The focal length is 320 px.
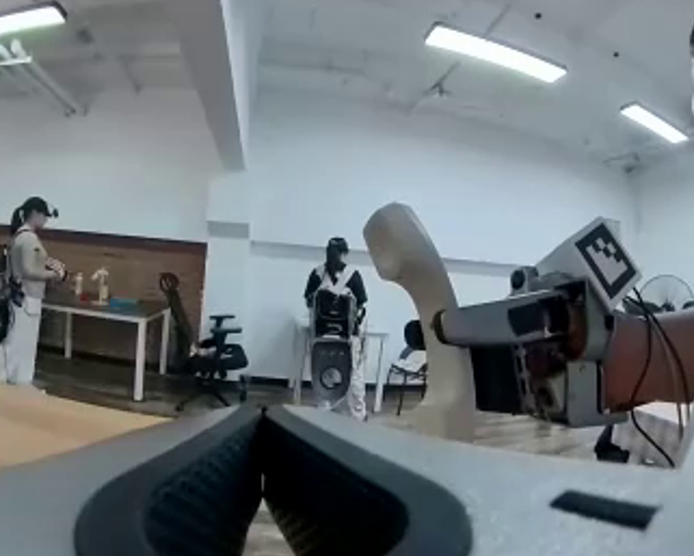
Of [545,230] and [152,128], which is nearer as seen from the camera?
[152,128]

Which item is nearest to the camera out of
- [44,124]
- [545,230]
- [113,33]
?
[113,33]

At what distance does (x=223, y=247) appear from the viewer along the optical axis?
9.674ft

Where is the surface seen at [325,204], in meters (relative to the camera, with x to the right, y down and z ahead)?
(-0.205, -0.752, 3.306)

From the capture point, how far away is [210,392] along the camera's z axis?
2.636 metres

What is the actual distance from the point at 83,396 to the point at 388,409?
2.720 meters

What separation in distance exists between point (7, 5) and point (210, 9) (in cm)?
268.5

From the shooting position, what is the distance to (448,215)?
3692 millimetres

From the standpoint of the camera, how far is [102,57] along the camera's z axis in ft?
7.043

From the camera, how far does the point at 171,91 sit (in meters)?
2.828

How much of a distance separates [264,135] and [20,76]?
8.479ft

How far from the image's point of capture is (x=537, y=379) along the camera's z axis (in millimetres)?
244

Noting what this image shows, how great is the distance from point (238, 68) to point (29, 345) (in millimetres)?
2447

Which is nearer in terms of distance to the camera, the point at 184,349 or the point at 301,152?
the point at 184,349

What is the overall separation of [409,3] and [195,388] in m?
3.817

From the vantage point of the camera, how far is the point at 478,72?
295.9 cm

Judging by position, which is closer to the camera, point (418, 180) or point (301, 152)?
point (301, 152)

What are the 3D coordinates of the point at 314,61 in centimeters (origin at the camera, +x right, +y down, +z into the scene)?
(-21.9, -209.9, 279.9)

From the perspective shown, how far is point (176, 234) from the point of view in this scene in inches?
116.08

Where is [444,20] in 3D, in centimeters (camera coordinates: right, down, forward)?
(94.3, -210.5, 233.9)

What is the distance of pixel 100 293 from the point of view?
8.107 feet

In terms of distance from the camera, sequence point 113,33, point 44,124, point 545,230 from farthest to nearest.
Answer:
point 545,230 > point 44,124 > point 113,33

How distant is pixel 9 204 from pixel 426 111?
4964 mm
